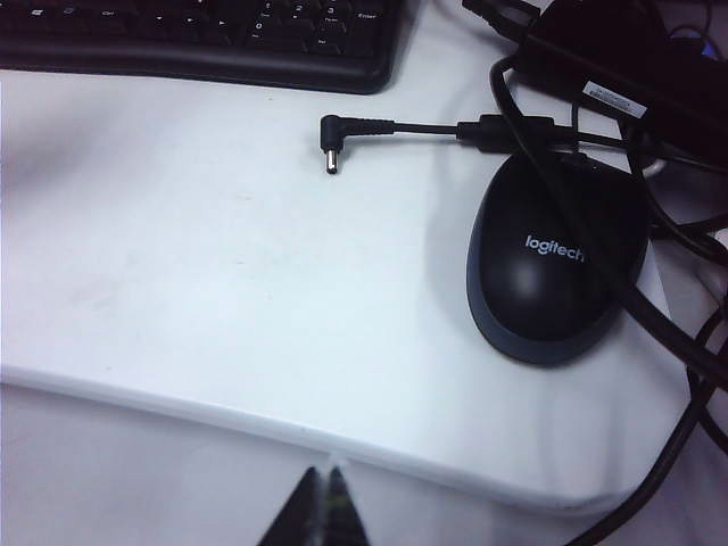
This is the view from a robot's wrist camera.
Find the depth of the point at (274,166). -> 26.6 centimeters
Depth of the point at (625,341) from the viewer? -> 20.6 centimeters
Tell me the distance from the viewpoint to the point at (64,104). -> 29.4 centimeters
Need depth of the point at (658,502) from the camera. -> 18.1 centimeters
Compute the depth of the point at (686,74) in camera coordinates. -> 28.3 centimeters
How far away does the point at (113,74) sit from the point where this was shot? -> 31.2 centimeters
